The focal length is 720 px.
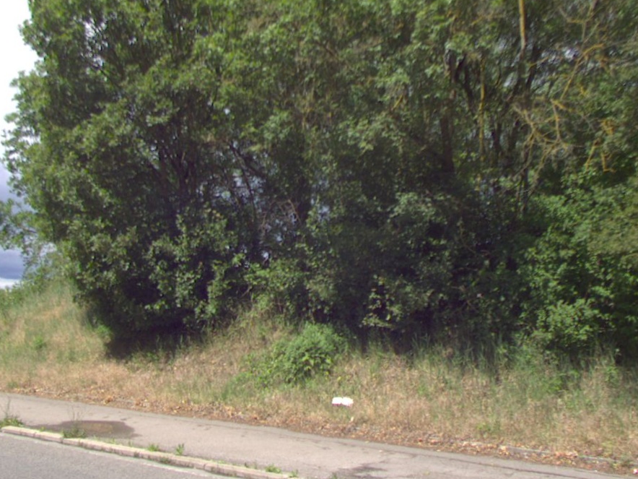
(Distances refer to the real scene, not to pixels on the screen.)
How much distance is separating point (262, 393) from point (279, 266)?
11.5 ft

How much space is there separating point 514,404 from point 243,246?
20.3 feet

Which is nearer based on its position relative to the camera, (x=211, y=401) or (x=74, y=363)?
(x=211, y=401)

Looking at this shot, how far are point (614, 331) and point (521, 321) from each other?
3.71 ft

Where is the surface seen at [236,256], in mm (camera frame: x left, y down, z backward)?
(1555, 308, -13334)

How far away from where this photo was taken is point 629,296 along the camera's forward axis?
345 inches

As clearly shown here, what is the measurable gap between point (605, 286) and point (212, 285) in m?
6.63

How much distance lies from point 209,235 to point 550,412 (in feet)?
21.4

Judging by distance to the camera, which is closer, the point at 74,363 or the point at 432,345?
the point at 432,345

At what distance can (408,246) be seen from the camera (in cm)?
1096

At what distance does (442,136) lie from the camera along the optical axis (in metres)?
11.6

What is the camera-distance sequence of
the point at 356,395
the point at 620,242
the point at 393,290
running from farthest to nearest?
the point at 393,290 → the point at 356,395 → the point at 620,242

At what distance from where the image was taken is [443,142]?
11.6 meters

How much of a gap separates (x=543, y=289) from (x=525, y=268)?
0.44 metres

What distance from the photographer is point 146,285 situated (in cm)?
1266

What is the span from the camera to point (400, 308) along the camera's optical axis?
1029cm

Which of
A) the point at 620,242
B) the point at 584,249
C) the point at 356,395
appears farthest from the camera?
the point at 356,395

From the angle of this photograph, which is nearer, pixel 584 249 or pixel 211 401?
pixel 584 249

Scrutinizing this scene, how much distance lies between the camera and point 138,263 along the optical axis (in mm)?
12699

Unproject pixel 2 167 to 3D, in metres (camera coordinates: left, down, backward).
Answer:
(9.68, -2.17, -21.21)

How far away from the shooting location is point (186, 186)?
14718mm

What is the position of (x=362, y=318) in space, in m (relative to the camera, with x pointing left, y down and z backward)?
(-0.63, 1.15, -10.91)

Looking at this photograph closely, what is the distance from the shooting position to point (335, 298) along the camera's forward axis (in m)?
11.0
